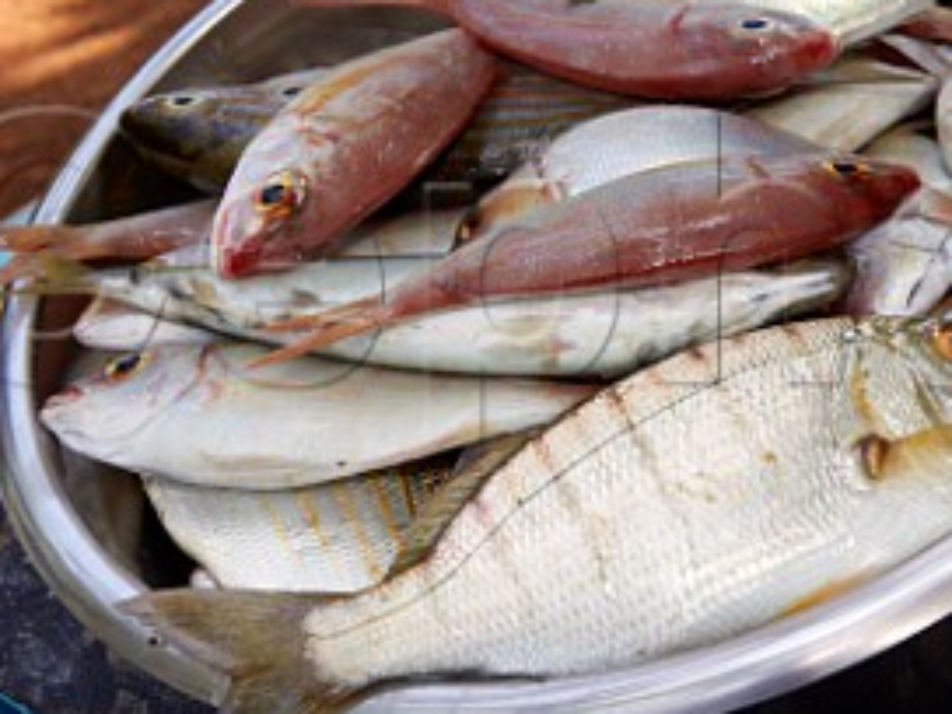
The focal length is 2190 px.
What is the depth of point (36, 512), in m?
0.720
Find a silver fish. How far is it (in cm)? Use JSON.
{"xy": [659, 516], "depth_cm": 65.8}
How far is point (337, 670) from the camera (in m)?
0.651
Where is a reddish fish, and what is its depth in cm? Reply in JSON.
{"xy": [645, 232], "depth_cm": 71.0}
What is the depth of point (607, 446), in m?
0.670
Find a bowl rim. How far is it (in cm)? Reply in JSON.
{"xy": [859, 607], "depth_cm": 60.3}
